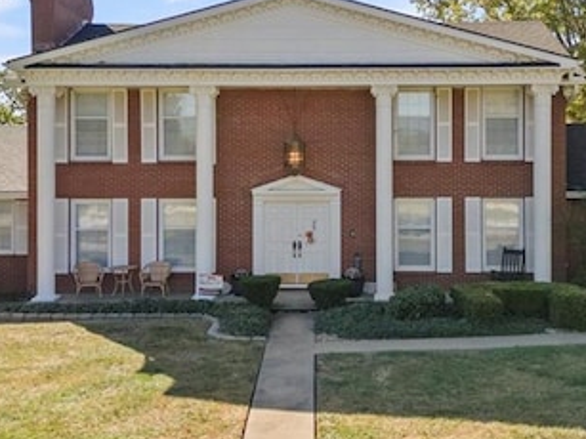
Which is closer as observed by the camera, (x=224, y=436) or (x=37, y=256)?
(x=224, y=436)

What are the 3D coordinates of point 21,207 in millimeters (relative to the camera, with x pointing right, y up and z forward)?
(-8076, 416, 22626)

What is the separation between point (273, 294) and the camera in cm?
1827

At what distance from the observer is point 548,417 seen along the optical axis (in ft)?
32.4

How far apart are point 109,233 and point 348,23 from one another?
8868 mm

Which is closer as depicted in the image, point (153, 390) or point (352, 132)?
point (153, 390)

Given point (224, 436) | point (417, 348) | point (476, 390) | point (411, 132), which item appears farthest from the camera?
point (411, 132)

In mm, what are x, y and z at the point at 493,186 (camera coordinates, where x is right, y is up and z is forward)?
(5600, 933, 20184)

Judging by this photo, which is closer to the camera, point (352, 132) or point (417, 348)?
point (417, 348)

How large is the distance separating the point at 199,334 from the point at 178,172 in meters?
6.52

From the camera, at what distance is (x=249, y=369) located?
12876mm

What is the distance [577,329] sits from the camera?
1574 cm

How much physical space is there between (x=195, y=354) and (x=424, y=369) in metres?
4.26

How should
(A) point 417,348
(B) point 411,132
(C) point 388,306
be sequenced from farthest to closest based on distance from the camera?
(B) point 411,132, (C) point 388,306, (A) point 417,348

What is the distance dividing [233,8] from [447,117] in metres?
6.59

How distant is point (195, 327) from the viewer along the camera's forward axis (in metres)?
16.6

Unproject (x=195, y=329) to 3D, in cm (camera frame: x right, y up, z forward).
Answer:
(-208, -234, 1635)

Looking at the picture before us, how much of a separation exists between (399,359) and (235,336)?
3.80 meters

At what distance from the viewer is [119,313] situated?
59.8 ft

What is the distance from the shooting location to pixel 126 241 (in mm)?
21116

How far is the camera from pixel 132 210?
2105cm

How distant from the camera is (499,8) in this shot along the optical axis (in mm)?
32673

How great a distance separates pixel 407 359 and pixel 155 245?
9908 mm
